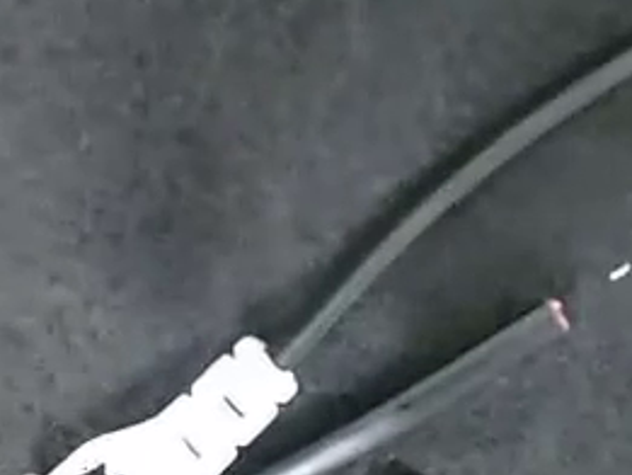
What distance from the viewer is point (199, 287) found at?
0.133 meters

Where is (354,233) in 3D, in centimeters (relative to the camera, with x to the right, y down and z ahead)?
(0.5, 0.0, 13.1)

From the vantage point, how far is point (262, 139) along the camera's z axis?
0.416 feet

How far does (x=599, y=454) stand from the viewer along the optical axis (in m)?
0.143

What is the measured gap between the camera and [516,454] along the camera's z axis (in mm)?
142

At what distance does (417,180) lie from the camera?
0.129 m

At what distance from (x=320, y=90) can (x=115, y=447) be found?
5.3 centimetres

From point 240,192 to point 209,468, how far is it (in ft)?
0.121

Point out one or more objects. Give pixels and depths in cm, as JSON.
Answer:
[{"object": "small white plug", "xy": [175, 461], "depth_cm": 13.8}]

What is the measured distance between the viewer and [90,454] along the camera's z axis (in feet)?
0.462

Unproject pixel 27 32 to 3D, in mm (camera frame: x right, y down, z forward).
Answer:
(-32, -22, 122)

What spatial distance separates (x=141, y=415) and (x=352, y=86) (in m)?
0.049

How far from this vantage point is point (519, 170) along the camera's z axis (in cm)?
12.9

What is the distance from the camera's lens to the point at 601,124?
0.128m

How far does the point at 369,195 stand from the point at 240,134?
1.6 centimetres
